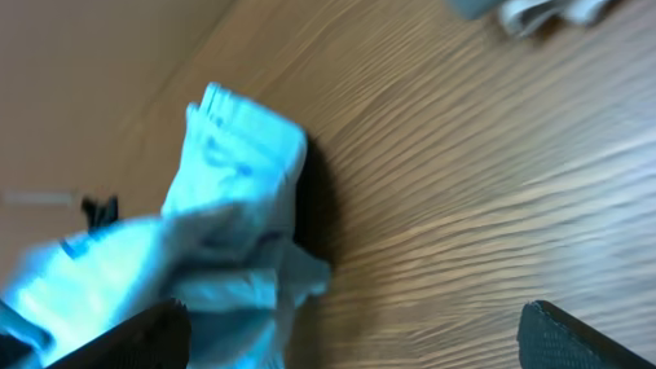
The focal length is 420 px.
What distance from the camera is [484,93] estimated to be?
0.288m

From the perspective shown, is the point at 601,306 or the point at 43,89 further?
the point at 43,89

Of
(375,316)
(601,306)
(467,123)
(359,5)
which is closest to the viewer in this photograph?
(601,306)

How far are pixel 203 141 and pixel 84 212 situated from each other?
55.3cm

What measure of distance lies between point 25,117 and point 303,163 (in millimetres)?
559

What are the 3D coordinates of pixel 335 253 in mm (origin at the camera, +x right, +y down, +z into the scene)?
(8, 62, 383)

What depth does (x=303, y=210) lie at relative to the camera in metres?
0.421

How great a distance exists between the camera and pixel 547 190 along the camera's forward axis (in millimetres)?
254

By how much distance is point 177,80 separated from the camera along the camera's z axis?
0.660m

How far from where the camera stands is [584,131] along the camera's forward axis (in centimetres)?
24.0

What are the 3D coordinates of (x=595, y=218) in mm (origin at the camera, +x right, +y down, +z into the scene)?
(155, 20, 233)

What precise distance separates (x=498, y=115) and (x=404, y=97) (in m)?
0.085

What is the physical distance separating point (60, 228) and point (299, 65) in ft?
2.988

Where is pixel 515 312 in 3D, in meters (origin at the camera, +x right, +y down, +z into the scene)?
(0.120, 0.082, 0.263)

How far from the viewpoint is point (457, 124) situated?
0.992ft

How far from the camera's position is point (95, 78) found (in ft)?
2.150

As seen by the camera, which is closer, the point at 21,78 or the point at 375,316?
the point at 375,316

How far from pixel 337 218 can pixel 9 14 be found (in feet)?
1.545

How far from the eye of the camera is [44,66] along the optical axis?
60.8cm

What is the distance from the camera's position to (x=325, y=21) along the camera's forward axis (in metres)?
0.418

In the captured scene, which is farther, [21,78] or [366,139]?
[21,78]

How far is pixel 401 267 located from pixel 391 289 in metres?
0.021

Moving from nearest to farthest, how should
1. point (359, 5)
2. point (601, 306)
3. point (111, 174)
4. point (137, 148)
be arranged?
1. point (601, 306)
2. point (359, 5)
3. point (137, 148)
4. point (111, 174)
